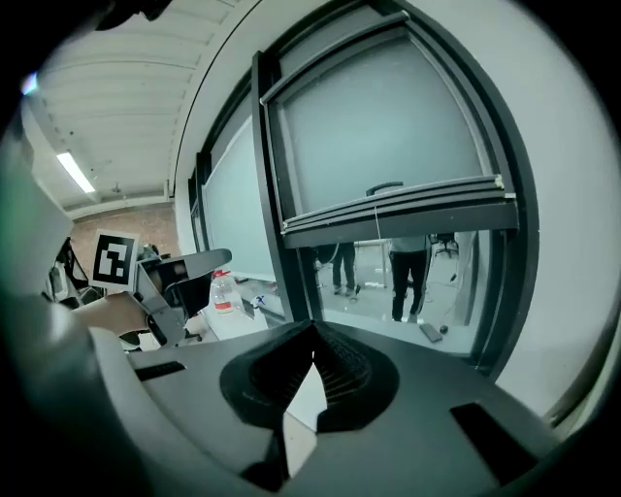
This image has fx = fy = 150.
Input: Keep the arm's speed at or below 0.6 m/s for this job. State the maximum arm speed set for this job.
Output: 0.6 m/s
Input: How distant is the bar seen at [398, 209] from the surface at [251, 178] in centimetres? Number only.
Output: 92.3
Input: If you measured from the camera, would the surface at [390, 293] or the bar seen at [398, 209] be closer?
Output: bar seen at [398, 209]
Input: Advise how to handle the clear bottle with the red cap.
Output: Grip its middle gently, keeping it upright
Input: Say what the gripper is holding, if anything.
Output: Nothing that can be clearly seen
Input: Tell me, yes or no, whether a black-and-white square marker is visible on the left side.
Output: Yes, a black-and-white square marker is visible on the left.
